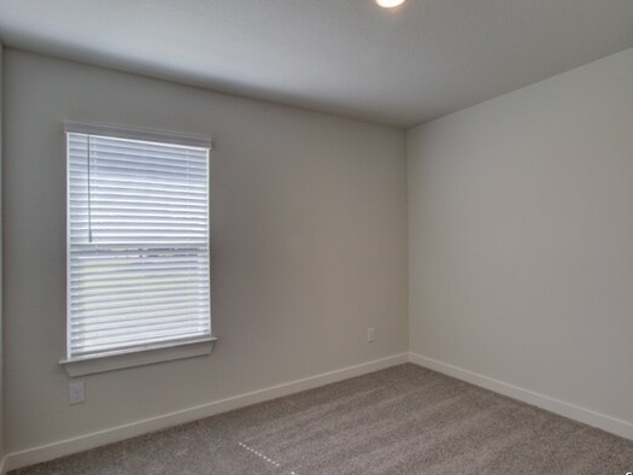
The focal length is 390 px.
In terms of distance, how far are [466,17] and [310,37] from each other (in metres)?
0.82

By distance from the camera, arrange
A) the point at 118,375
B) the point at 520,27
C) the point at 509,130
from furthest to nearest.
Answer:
the point at 509,130 > the point at 118,375 > the point at 520,27

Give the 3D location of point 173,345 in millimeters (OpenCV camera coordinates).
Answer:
(-975, 734, 2621)

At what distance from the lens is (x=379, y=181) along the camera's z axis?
3.73 meters

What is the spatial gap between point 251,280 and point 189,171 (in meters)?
0.92

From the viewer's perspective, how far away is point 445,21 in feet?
6.54

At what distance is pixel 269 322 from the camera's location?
3070 millimetres

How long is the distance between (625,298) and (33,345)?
11.6ft

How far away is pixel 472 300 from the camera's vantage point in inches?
130

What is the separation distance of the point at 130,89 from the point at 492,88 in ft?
8.42

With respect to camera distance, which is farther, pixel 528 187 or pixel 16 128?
pixel 528 187

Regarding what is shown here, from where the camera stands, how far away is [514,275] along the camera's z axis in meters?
2.97

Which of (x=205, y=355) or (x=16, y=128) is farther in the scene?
(x=205, y=355)

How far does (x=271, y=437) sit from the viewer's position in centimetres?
247

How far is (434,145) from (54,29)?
2.96 m

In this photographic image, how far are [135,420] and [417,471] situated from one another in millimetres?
1791

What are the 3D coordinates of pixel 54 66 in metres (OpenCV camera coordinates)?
(-1.55, -1.01, 2.31)

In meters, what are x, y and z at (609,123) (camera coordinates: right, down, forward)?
(1.85, -0.72, 2.42)

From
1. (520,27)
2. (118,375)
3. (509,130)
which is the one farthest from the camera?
(509,130)

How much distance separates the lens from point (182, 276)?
8.85ft

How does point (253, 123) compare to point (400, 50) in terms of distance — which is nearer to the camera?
point (400, 50)

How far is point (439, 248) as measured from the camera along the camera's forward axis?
3.59 meters

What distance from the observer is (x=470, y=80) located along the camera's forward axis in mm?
2729
